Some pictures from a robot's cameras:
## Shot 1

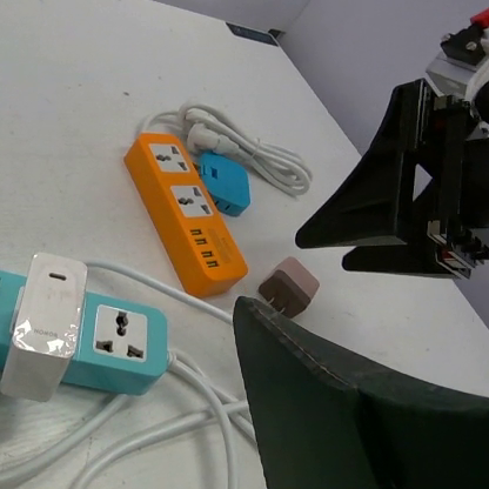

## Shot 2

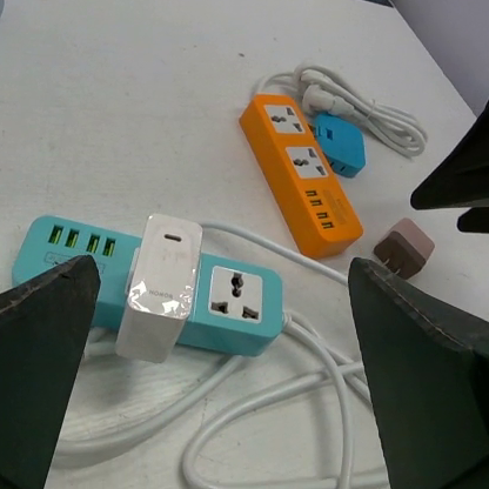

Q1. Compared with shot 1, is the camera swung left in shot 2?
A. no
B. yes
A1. B.

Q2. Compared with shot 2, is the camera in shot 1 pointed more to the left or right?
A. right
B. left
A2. A.

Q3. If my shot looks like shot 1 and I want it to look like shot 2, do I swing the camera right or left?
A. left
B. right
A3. A.

